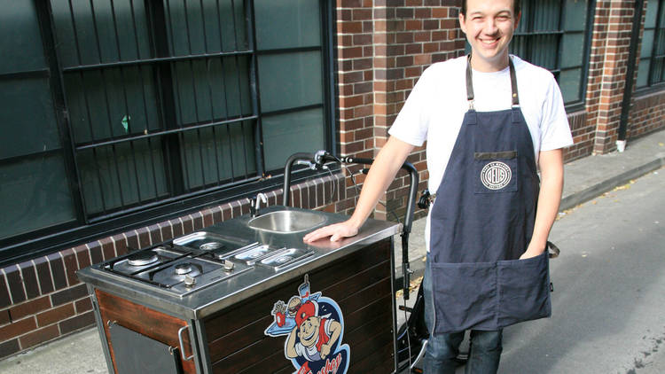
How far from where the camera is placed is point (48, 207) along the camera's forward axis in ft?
11.8

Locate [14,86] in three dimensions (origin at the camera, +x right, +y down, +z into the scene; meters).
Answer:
(-1.94, -0.61, 3.34)

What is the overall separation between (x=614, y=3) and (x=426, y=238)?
751 centimetres

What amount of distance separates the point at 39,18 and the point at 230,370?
257 cm

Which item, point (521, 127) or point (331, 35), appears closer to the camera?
point (521, 127)

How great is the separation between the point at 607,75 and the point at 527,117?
287 inches

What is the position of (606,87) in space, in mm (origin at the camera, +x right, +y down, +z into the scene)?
(4268, -1556, 8539)

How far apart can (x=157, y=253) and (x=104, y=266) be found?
0.24m

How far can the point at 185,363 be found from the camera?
208 cm

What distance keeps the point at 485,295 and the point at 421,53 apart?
367cm

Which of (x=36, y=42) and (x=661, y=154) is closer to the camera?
(x=36, y=42)

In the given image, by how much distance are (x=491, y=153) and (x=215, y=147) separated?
8.99 feet

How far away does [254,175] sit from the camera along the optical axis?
4758mm

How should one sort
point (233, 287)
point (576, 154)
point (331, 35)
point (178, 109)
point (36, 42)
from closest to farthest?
point (233, 287), point (36, 42), point (178, 109), point (331, 35), point (576, 154)

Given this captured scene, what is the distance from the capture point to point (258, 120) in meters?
4.61

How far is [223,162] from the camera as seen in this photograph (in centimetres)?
450

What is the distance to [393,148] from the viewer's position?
2479mm

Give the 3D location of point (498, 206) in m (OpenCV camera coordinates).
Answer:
(0.68, 0.08, 2.24)

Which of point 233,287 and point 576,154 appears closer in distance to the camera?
point 233,287

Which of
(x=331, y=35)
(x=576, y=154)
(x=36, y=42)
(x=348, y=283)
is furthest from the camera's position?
(x=576, y=154)

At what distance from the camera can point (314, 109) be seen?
202 inches

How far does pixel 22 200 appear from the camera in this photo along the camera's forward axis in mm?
3477

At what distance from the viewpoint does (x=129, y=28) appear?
3777mm
